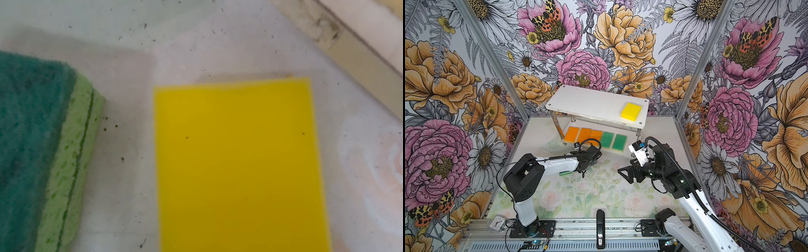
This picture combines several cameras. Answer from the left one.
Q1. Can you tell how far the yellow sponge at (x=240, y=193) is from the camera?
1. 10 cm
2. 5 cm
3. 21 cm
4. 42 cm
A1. 1. 10 cm

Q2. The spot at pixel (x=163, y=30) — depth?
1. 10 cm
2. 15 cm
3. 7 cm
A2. 2. 15 cm

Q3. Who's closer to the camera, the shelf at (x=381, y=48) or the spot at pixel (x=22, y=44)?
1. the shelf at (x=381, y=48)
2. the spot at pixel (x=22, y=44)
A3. 1. the shelf at (x=381, y=48)

